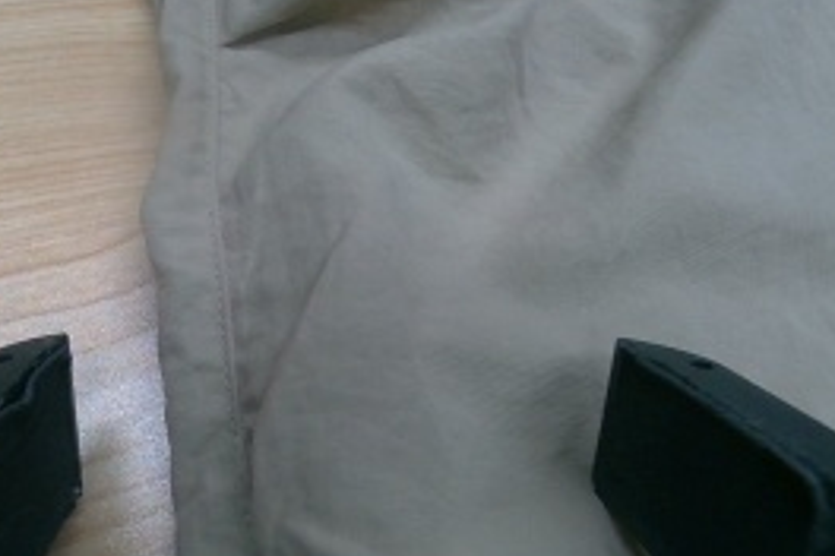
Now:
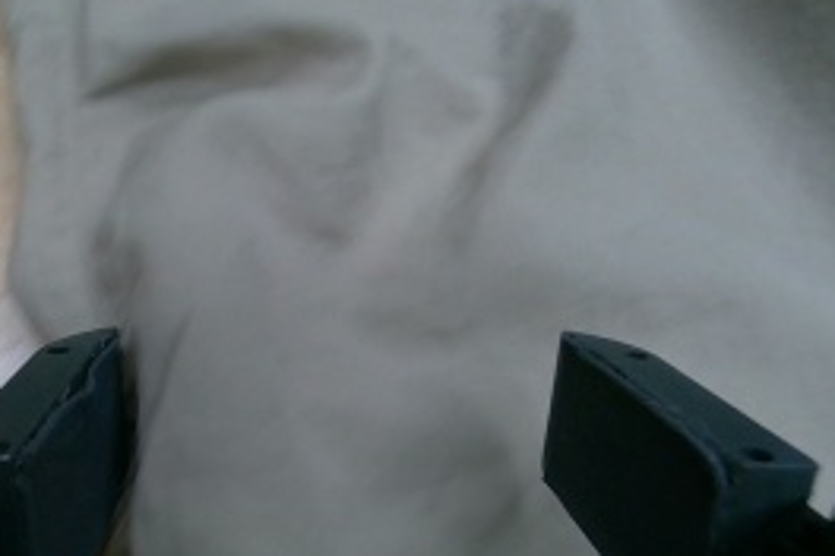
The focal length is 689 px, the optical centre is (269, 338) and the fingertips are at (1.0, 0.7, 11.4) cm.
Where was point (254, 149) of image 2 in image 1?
[394, 93]
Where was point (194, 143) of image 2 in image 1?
[333, 88]
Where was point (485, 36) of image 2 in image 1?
out of view
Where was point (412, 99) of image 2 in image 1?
[560, 42]
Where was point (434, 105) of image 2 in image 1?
[583, 49]
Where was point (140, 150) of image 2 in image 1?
[279, 96]
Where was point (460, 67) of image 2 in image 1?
[611, 12]
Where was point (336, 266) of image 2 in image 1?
[474, 208]
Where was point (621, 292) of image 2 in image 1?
[796, 228]
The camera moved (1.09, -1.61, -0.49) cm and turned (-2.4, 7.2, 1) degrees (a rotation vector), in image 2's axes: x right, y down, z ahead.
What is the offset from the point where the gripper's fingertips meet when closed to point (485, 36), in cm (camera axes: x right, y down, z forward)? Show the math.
Match in image 1: out of view, so can't triangulate
Depth ≈ 16.2 cm
Right of the camera = (x - centre x) × depth / focal length = (485 - 269) × 16.2 / 689 = 5.1 cm
Down from the camera = (y - centre y) × depth / focal length = (36 - 338) × 16.2 / 689 = -7.1 cm
From the fingertips = (right, down, depth) - fingertips = (5.1, -7.1, 16.2) - (1.0, 0.7, 11.4) = (4.1, -7.8, 4.8) cm
Between the fingers? no
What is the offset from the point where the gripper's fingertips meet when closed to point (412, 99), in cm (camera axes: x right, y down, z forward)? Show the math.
Match in image 1: (560, 42)
Lens distortion: small
Without the rotation = (560, 42) rotated by (2.4, -7.2, -1) degrees = (462, 17)
Shift in y = 17 - 99 = -82 px
Pixels from centre = 17 - 338 = -321 px
Depth = (focal length × move down - pixels from centre × move ahead) / shift = (689 × (-1.61) - (-321) × (-0.49)) / (-82) = (-1109.29 - 157.29) / (-82) = -1266.58 / (-82) = 15.4 cm
Right of the camera = (x - centre x) × depth / focal length = (412 - 269) × 15.4 / 689 = 3.2 cm
Down from the camera = (y - centre y) × depth / focal length = (99 - 338) × 15.4 / 689 = -5.3 cm
From the fingertips = (right, down, depth) - fingertips = (3.2, -5.3, 15.4) - (1.0, 0.7, 11.4) = (2.2, -6.0, 4.0) cm
Between the fingers? no
